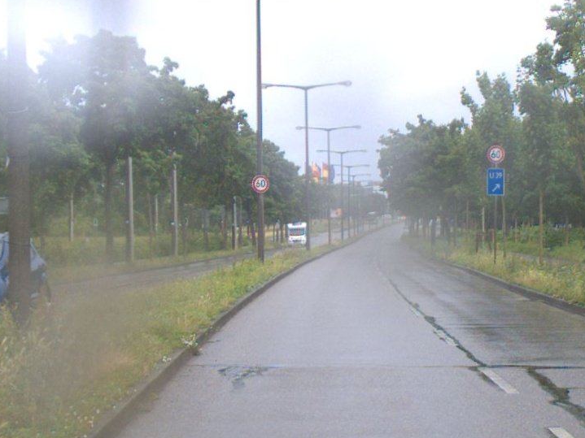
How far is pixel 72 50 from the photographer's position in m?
62.9

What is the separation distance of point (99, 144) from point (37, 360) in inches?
2047

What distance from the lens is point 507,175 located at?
46067 mm

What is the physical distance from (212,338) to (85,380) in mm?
8041

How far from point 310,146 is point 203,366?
32067 millimetres

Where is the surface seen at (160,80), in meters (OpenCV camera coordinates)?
(-6.19, -6.25, 62.26)

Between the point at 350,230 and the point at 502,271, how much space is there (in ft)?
20.3

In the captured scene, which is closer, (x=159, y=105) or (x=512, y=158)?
(x=512, y=158)

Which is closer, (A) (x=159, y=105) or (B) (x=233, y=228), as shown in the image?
(B) (x=233, y=228)

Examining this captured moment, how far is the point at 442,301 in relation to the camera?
153ft

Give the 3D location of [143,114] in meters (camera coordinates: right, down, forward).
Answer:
(-6.71, -4.50, 59.76)

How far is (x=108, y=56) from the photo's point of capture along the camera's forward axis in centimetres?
6170

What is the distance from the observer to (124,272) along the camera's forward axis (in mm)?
62405

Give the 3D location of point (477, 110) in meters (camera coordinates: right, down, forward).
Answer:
(7.12, -3.99, 50.32)

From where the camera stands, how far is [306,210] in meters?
47.1

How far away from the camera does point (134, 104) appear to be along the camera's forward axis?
5852 centimetres

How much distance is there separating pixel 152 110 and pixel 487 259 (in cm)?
1749

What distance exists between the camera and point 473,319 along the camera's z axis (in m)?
46.6

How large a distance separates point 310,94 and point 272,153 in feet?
7.96

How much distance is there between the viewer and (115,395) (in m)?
10.8
